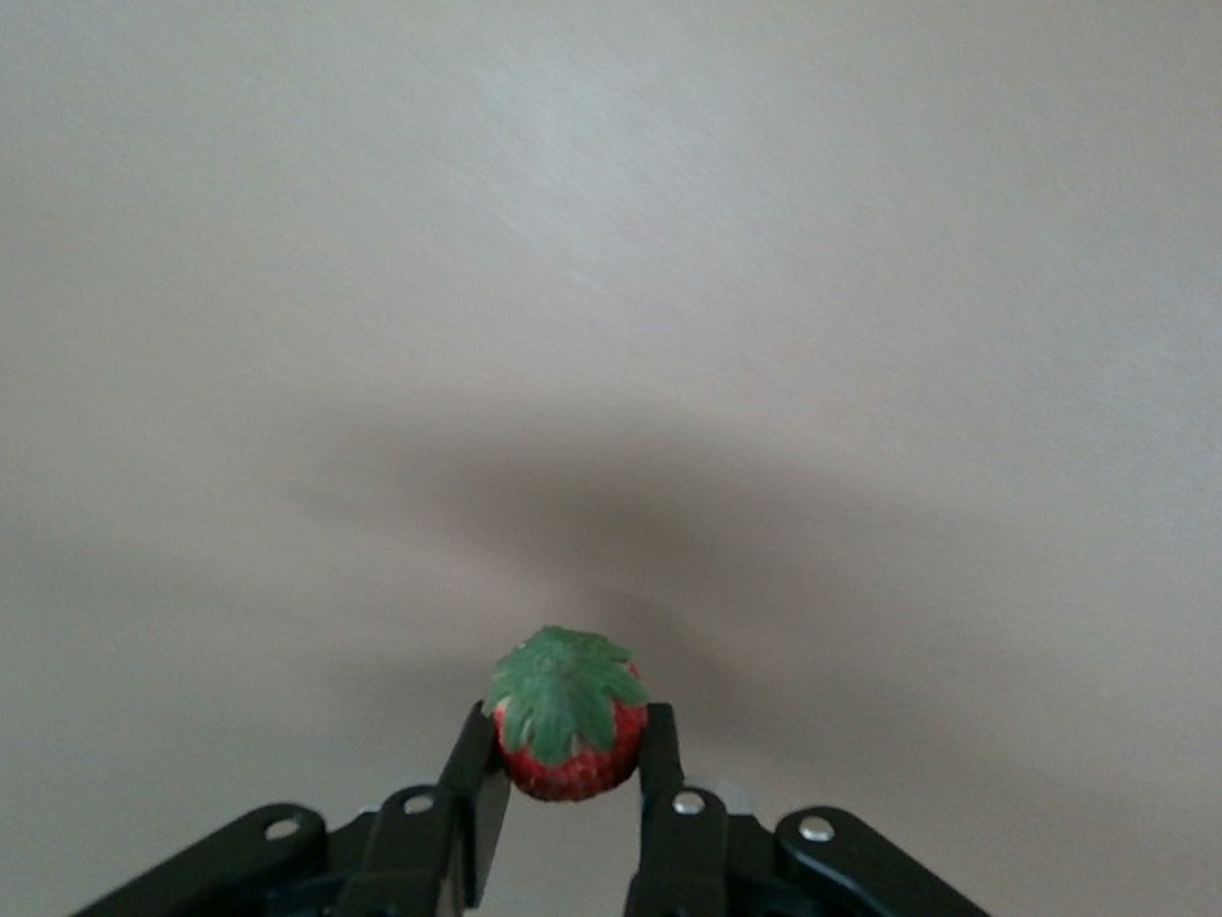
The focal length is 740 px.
Input: In this image, is the strawberry at (566, 698) narrower than 0.07 m?
Output: Yes
